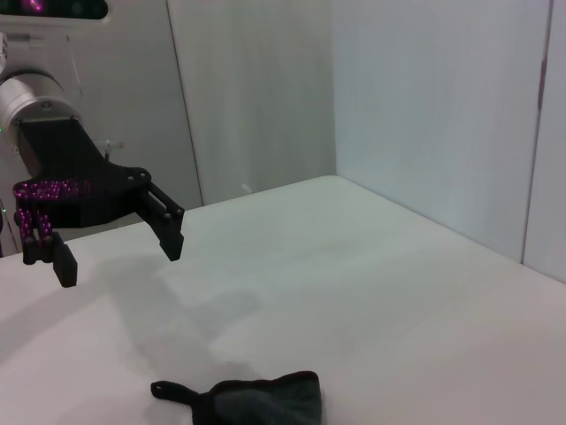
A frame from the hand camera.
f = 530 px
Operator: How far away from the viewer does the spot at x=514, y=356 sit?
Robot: 0.469 meters.
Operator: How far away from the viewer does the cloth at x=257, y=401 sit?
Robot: 0.411 meters.
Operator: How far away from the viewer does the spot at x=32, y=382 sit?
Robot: 0.485 meters.
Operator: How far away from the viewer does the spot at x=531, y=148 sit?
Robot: 0.555 meters.
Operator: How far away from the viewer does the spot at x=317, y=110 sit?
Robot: 1.253 meters.
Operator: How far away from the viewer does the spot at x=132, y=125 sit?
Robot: 1.951 meters.
